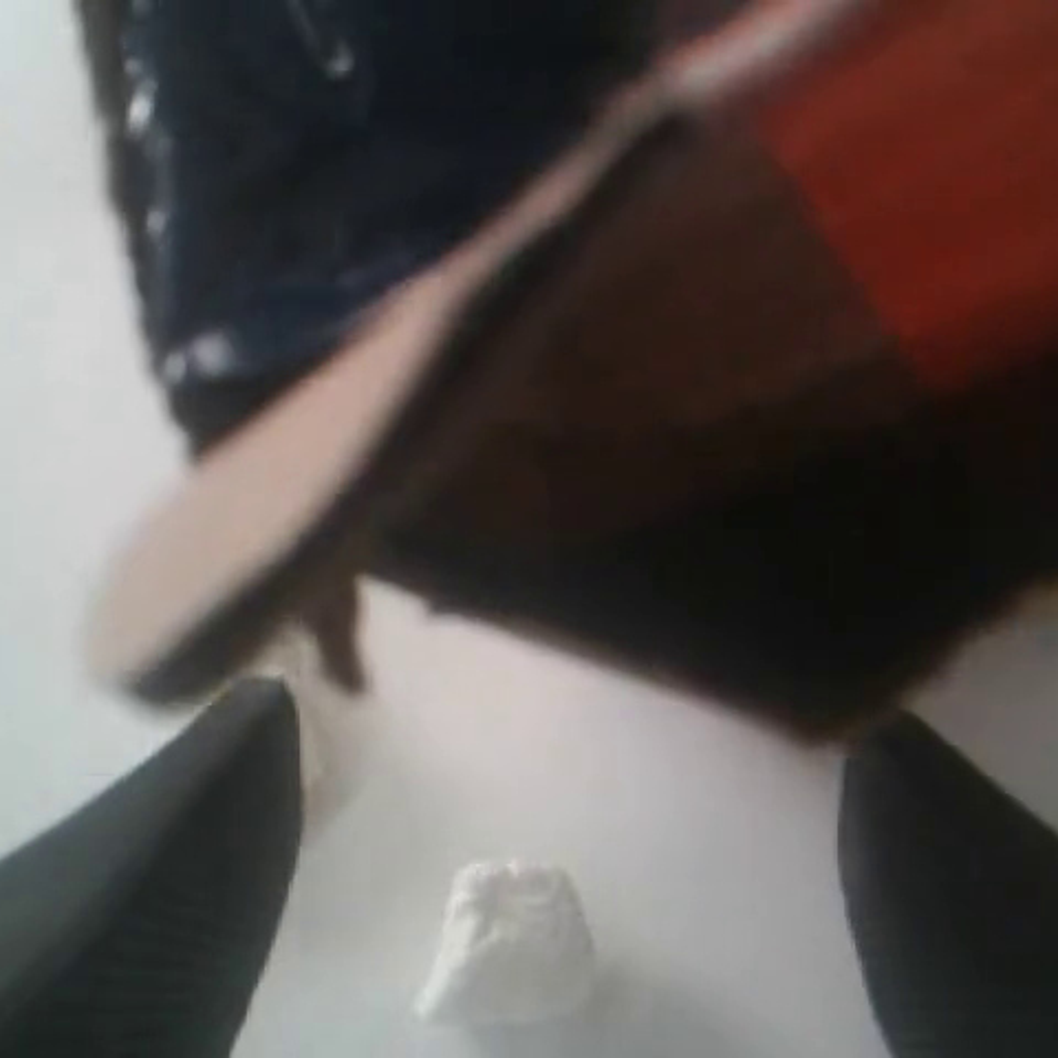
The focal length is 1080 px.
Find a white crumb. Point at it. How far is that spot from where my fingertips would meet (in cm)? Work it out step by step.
Where the fingertips would meet: pixel (573, 768), depth ≈ 12.0 cm
White crumb: pixel (505, 946), depth ≈ 14.6 cm
Ahead = object depth − fingertip depth = 14.6 − 12.0 = 2.6 cm
Right of the fingertips ≈ -0.9 cm
Down from the fingertips ≈ 3.1 cm
Distance = √(ahead² + right² + down²) = √(2.6² + (-0.9)² + 3.1²) = 4.1 cm
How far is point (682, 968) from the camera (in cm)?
16.4
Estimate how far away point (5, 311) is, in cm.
26.6
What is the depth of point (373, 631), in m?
0.209
